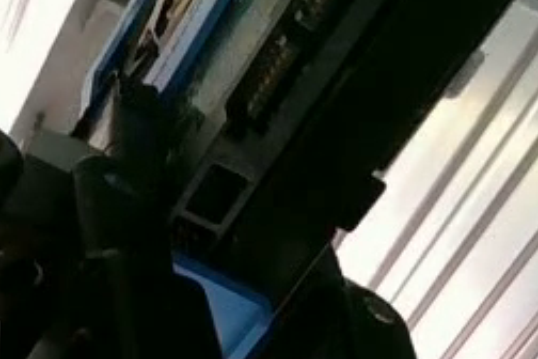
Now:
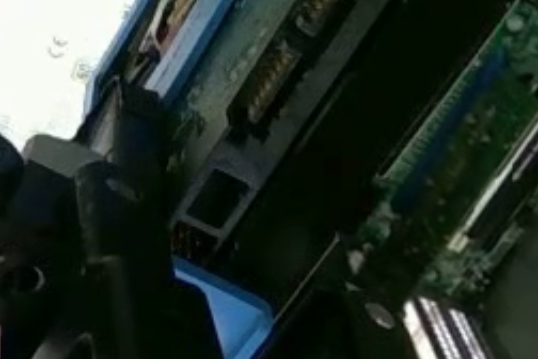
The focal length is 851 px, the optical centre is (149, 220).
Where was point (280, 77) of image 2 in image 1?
moved
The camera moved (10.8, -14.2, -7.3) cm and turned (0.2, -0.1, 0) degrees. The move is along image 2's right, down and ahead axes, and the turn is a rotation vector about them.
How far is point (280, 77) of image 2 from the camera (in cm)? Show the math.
In image 1: it moved, so can't triangulate
Depth by eye ≈ 12.1 cm
